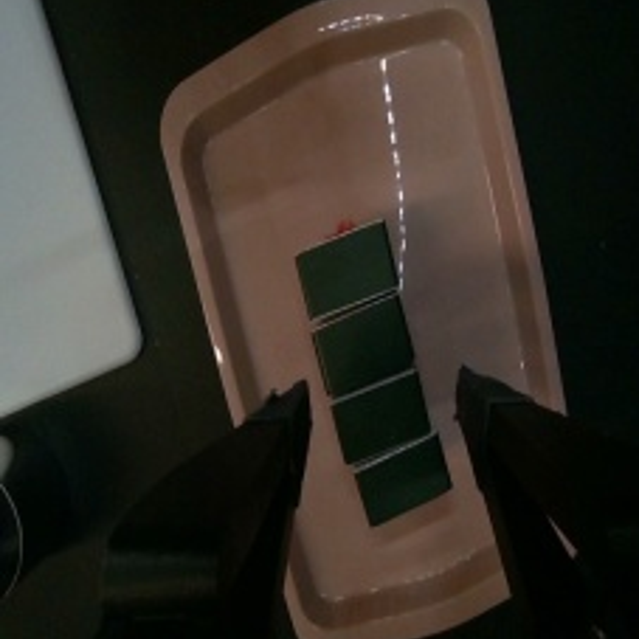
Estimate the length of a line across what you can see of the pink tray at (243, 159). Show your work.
True size ≈ 14.7 cm
Opposite edges: (218, 357), (538, 277)
Size in the image = √((538 - 218)² + (357 - 277)²) = 330 px
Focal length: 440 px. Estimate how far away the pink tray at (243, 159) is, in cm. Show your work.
Depth = focal length · true size / size in the image = 440 · 14.7 / 330 = 19.6 cm
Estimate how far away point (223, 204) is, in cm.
20.1
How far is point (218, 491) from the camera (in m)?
0.084
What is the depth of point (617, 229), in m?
0.207
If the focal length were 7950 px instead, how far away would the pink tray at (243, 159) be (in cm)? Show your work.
Depth = focal length · true size / size in the image = 7950 · 14.7 / 330 = 354.1 cm
